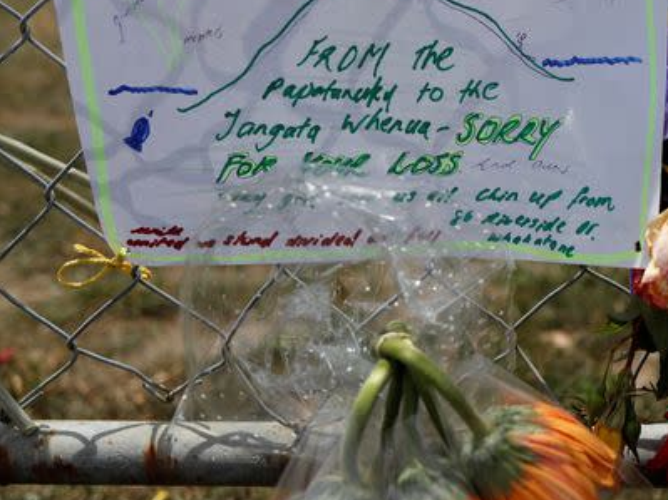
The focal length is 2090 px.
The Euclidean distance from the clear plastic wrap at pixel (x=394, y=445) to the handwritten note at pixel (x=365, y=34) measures 22.3cm.
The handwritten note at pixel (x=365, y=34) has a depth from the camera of 105.3cm.
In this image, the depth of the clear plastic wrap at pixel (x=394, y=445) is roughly 94.9cm.
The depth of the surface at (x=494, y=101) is 105.9cm.
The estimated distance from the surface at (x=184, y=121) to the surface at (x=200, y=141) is 1.3cm.
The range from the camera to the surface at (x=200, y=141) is 106.5cm.
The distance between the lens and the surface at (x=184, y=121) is 106.2cm.
